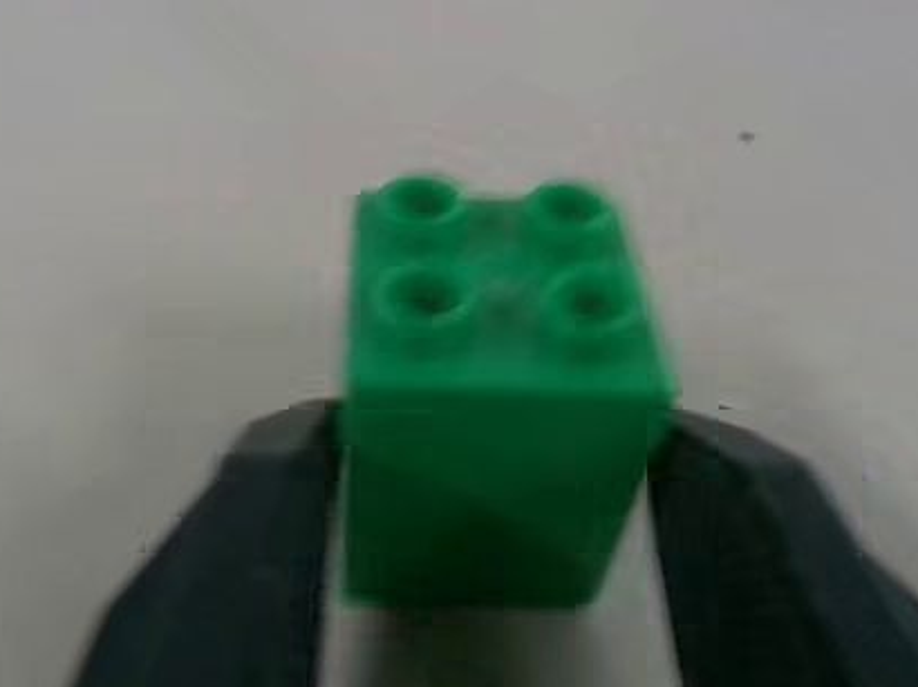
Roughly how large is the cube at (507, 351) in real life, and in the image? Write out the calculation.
Physical size ≈ 4.8 cm
Edges: (503, 607), (511, 198)
Apparent size = sqrt((511 - 503)^2 + (607 - 198)^2) = 409 px
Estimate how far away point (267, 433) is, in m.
0.088
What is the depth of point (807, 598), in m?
0.065
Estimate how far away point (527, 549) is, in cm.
10.0
